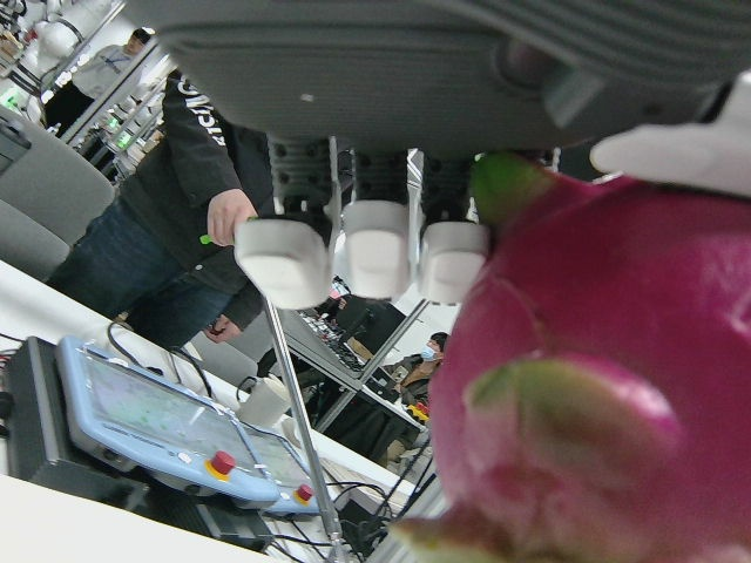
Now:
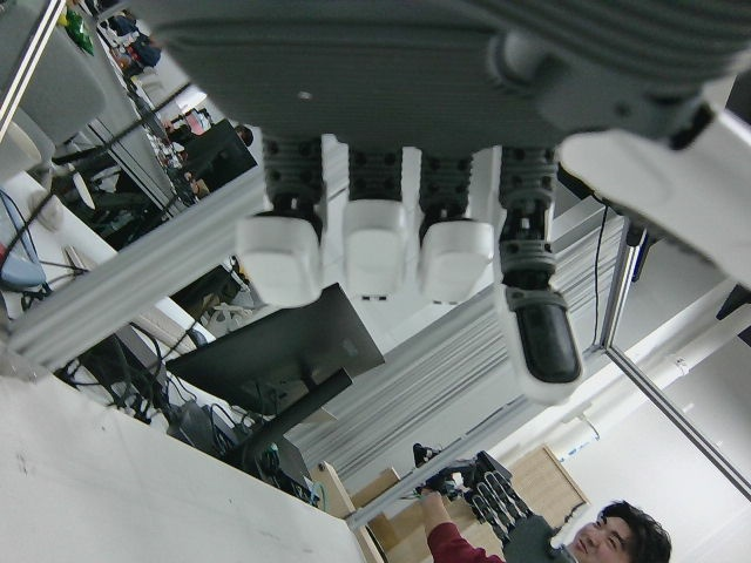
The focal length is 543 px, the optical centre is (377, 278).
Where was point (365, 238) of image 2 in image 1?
moved
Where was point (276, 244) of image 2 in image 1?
moved
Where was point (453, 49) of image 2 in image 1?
on the gripper
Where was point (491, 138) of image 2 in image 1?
on the gripper
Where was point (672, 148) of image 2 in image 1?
on the gripper
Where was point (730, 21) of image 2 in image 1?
on the gripper
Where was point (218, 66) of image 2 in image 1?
on the gripper
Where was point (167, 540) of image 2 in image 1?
out of view
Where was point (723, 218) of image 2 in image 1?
out of view
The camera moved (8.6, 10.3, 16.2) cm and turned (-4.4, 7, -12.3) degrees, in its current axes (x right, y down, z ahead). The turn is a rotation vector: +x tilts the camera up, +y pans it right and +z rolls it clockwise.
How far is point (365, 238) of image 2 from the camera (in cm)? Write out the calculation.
Match in image 1: it moved, so can't triangulate
Depth ≈ 13.6 cm
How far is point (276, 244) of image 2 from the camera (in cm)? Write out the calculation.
Match in image 1: it moved, so can't triangulate
Depth ≈ 12.0 cm
